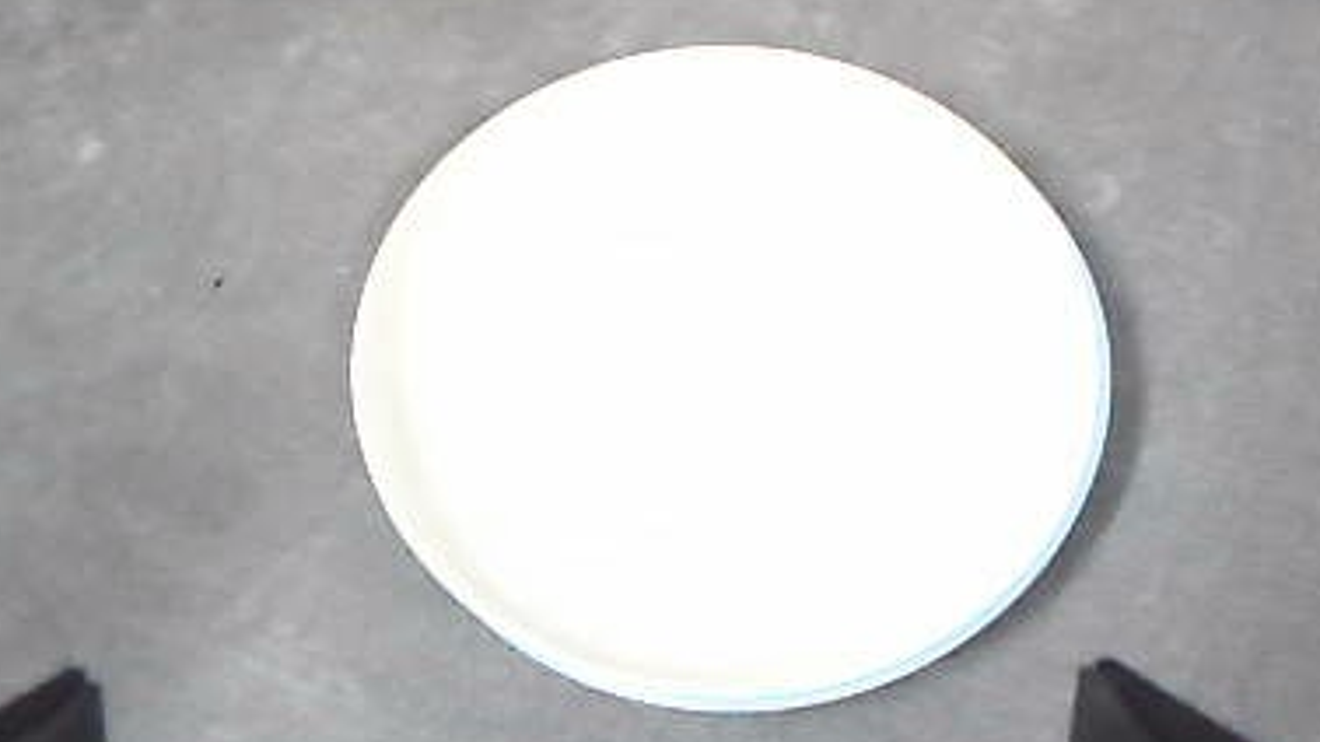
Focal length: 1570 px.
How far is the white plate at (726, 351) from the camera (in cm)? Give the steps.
Physical span ≈ 20.2 cm
Edge pixels: (485, 620), (975, 130)
Span in the image = √((975 - 485)² + (620 - 130)²) = 693 px
Distance from the camera = focal length · physical span / span in the image = 1570 · 20.2 / 693 = 45.8 cm
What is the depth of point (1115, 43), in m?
0.504
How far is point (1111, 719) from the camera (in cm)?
11.4
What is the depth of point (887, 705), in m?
0.407
